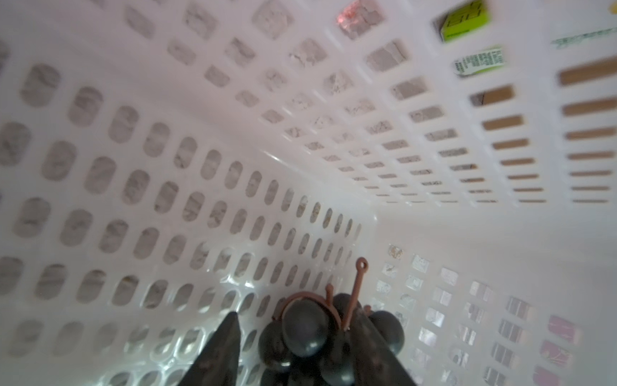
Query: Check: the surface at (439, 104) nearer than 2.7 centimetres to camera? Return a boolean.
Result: False
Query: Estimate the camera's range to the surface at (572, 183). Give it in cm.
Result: Approx. 7.7 centimetres
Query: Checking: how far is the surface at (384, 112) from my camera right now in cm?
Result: Approx. 7.0 centimetres
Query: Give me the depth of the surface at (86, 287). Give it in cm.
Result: Approx. 7.3 centimetres
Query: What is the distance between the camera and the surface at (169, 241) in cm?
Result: Approx. 8.5 centimetres
